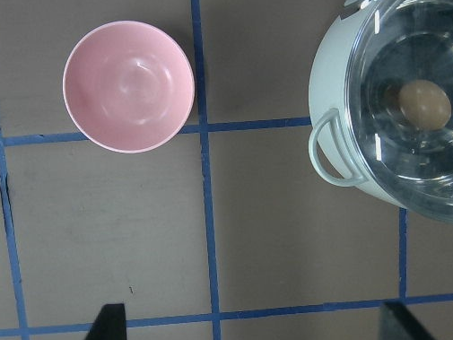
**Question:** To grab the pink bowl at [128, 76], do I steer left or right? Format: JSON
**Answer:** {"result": "left"}

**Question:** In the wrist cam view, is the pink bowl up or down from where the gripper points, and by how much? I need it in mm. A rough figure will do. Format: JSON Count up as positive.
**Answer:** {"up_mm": 122}

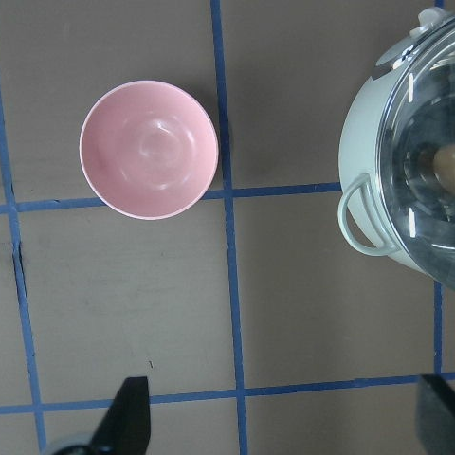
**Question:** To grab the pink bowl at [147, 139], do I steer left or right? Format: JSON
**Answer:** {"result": "left"}

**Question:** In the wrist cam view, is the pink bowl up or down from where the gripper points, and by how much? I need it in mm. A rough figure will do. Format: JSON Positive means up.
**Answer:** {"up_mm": 120}

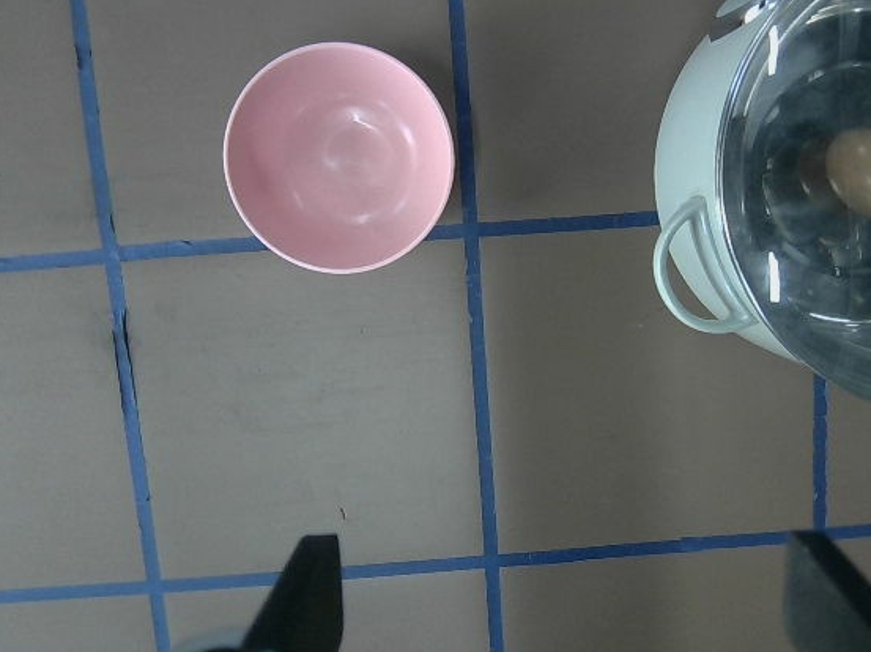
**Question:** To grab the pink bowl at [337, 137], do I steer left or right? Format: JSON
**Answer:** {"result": "left"}

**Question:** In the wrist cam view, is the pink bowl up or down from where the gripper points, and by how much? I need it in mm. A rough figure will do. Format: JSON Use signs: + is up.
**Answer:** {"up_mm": 122}

